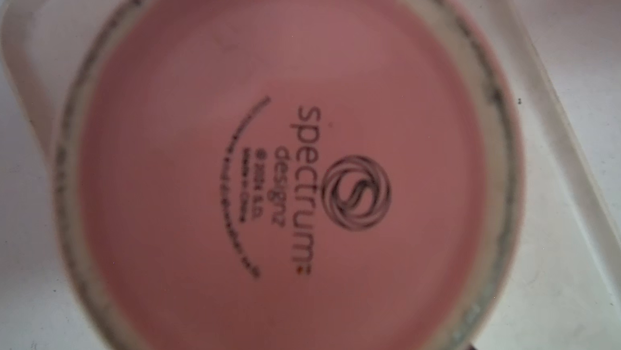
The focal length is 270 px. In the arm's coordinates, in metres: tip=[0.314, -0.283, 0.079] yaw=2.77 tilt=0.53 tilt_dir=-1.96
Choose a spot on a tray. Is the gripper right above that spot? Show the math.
Tray: at (572, 337)
Spot straight below the gripper: (314, 258)
Offset right in the picture ~ 0.151 m
Offset up in the picture ~ -0.043 m
Picture right, in the arm's axes = (cos(yaw), sin(yaw)) = (cos(2.77), sin(2.77)) = (-0.932, 0.363)
Picture up, in the arm's axes = (-sin(yaw), cos(yaw)) = (-0.363, -0.932)
Move = offset right * picture right + offset up * picture up = 0.151 * (-0.932, 0.363) + (-0.043) * (-0.363, -0.932) = (-0.125, 0.095) m
Goal = tip + move = (0.314, -0.283) + (-0.125, 0.095) = (0.189, -0.188) m
Length of the move = sqrt((-0.125)**2 + 0.095**2) = 0.157 m
Lined up (within 0.02 m)? 0.157 >= 0.02, so no
